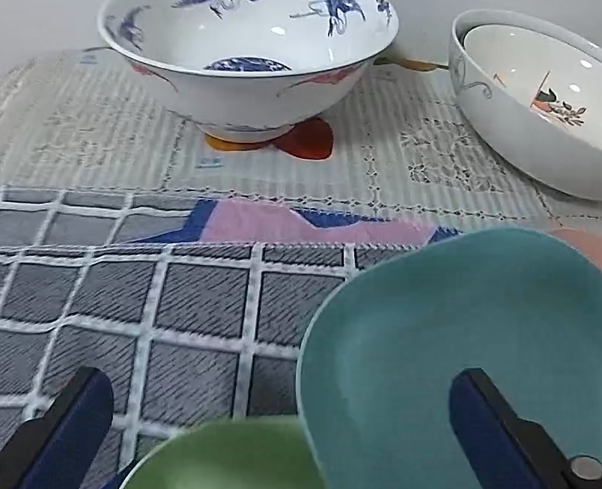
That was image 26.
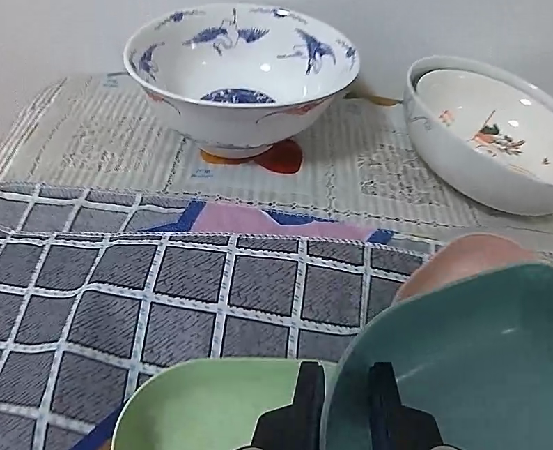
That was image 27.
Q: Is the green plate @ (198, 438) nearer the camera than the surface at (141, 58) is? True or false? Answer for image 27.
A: True
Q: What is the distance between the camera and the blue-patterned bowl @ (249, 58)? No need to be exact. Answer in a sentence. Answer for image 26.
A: Relative to the camera, the blue-patterned bowl @ (249, 58) sits at a depth of 32cm.
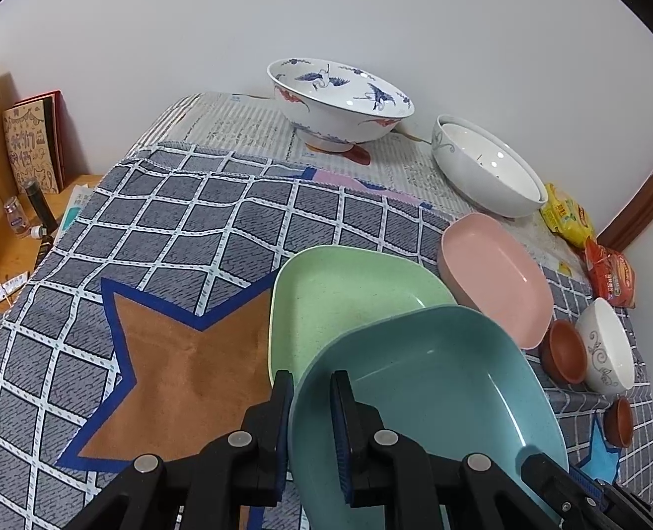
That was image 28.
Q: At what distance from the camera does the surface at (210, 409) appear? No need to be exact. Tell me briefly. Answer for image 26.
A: The surface at (210, 409) is at a depth of 18cm.
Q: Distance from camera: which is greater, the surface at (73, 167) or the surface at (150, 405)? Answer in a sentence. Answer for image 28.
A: Of the surface at (73, 167) and the surface at (150, 405), the one with the larger depth is the surface at (73, 167).
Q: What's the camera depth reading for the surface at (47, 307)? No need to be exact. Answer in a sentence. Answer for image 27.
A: The z-distance from the camera to the surface at (47, 307) is 23cm.
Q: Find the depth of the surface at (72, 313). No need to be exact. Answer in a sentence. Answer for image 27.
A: The z-distance from the camera to the surface at (72, 313) is 22cm.
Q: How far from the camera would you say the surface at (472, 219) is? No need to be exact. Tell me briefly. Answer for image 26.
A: Measured from the camera, the surface at (472, 219) is 27cm away.
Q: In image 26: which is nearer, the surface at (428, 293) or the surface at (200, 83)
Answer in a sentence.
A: Between the surface at (428, 293) and the surface at (200, 83), the one more in the foreground is the surface at (428, 293).
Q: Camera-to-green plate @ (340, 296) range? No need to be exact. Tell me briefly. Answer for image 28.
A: The camera is separated from the green plate @ (340, 296) by 22cm.
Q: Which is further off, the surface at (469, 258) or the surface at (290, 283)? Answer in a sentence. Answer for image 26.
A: Comparing the surface at (290, 283) and the surface at (469, 258), the more distant object is the surface at (290, 283).
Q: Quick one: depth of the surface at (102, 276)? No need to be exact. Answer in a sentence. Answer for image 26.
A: Looking through the camera, the surface at (102, 276) is about 20cm away.
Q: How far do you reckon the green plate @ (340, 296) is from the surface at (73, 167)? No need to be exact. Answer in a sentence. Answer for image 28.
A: A string stretched from the green plate @ (340, 296) to the surface at (73, 167) would measure 65cm.
